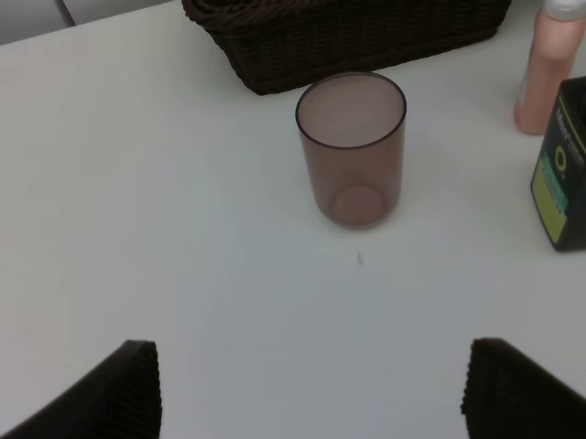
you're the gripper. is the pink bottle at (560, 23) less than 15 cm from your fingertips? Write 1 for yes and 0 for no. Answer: 0
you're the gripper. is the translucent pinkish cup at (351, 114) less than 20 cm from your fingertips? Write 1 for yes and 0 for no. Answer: 0
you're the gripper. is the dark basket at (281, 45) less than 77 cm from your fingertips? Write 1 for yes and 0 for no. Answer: 1
